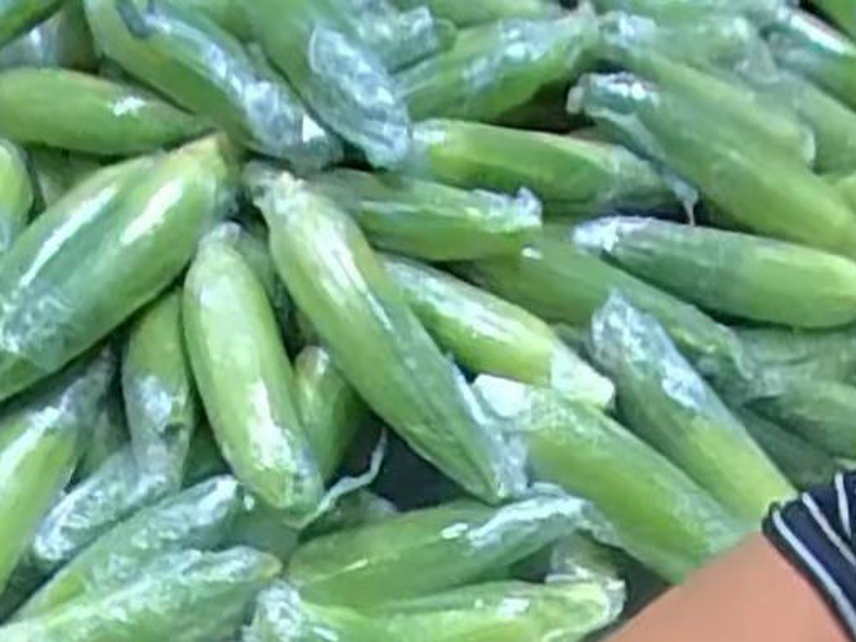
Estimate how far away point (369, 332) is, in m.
0.727
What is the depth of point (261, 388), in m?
0.714
